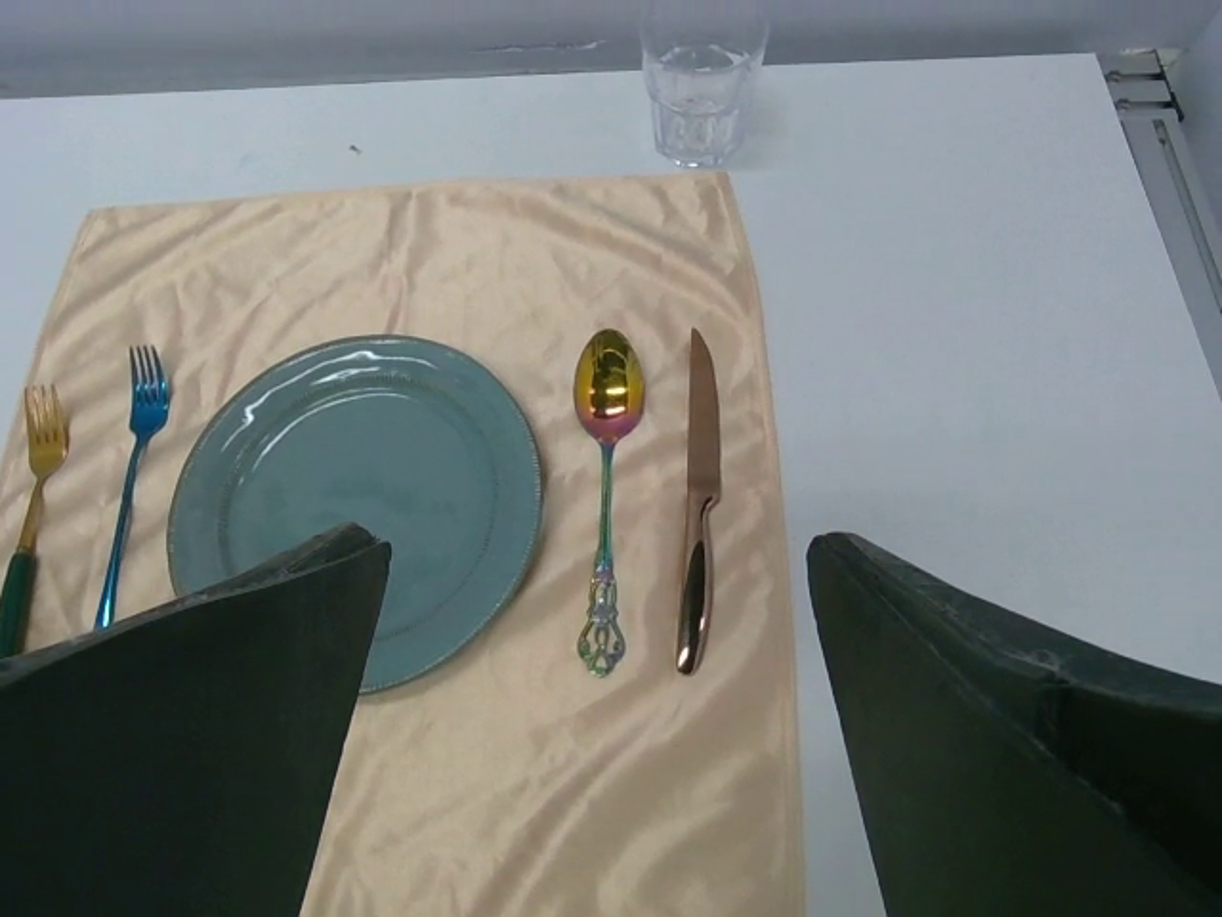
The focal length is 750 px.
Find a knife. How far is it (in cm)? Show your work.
Position in the image: (694, 497)
Opposite edges: (694, 672), (708, 351)
Size in the image = √((708 - 694)² + (672 - 351)²) = 321 px
True size ≈ 20.1 cm
Distance from the camera = focal length · true size / size in the image = 750 · 20.1 / 321 = 47.0 cm
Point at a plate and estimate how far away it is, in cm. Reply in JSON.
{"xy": [354, 497], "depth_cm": 45.0}
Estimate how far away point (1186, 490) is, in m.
0.44
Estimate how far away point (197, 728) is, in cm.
8.2
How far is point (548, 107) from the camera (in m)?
0.58
